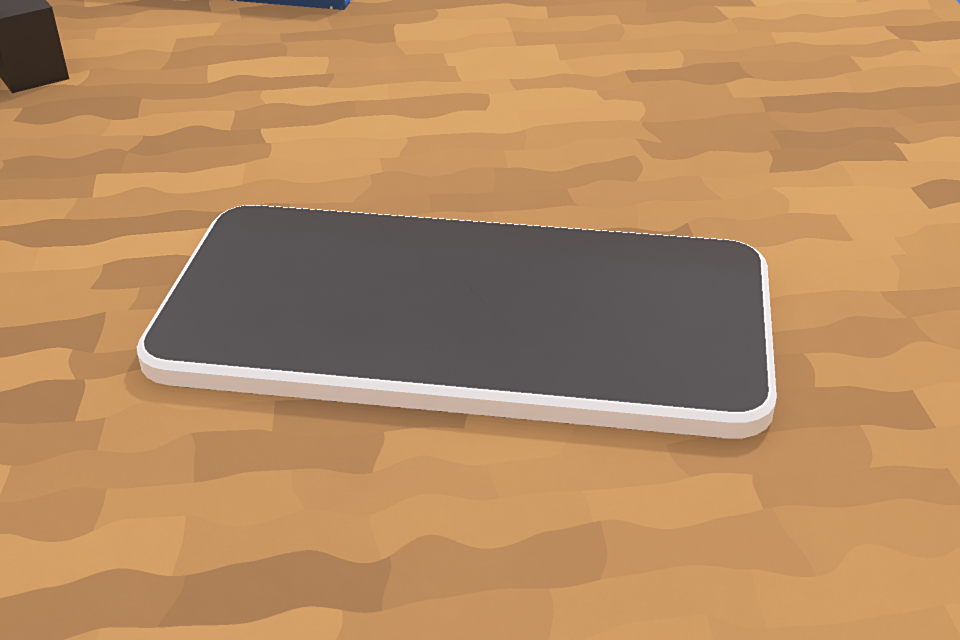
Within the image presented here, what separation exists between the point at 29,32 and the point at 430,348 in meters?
0.225

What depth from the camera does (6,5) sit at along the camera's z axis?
423mm

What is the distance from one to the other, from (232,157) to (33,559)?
0.174 m

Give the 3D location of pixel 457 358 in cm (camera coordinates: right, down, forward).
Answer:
(-0.6, 1.0, 29.2)

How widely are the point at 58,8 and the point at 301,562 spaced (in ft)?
1.093

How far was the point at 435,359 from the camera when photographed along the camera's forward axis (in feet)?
0.956

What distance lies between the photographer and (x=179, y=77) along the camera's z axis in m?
0.439

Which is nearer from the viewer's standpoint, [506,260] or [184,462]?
[184,462]

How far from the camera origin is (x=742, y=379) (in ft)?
0.932

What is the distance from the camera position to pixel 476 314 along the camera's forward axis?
1.004 feet

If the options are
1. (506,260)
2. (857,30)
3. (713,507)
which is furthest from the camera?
(857,30)

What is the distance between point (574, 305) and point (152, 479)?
114 mm

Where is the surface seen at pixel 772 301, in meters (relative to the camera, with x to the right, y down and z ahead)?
(0.080, -0.005, 0.323)

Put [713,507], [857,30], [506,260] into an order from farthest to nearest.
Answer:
[857,30], [506,260], [713,507]

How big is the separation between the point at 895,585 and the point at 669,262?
11.2cm

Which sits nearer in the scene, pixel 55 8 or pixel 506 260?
pixel 506 260

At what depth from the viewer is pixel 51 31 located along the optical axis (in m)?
0.426

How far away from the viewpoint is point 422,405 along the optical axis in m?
0.286

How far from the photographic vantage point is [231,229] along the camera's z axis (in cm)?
34.0

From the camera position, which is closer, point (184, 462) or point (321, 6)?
point (184, 462)

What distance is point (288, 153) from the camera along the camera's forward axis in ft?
1.285

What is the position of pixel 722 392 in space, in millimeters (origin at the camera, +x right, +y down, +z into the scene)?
(58, 17, 280)

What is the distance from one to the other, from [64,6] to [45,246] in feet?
0.617
